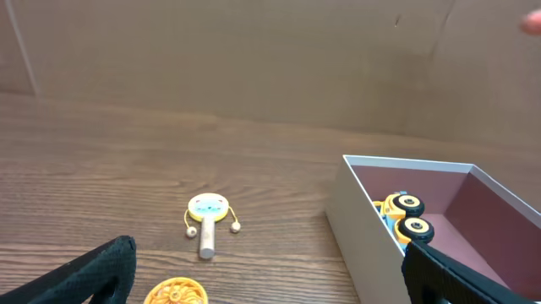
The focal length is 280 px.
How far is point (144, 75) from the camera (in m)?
0.559
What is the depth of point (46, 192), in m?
0.338
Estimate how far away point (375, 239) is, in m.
0.250
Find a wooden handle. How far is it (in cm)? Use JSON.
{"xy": [207, 223], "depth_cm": 31.2}
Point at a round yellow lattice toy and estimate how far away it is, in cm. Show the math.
Location: (179, 290)
Endpoints: (151, 290), (204, 290)
Size in the image = 204 - 151 = 53 px
True size ≈ 4.3 cm
Distance = focal length × true size / size in the image = 280 × 4.3 / 53 = 22.7 cm
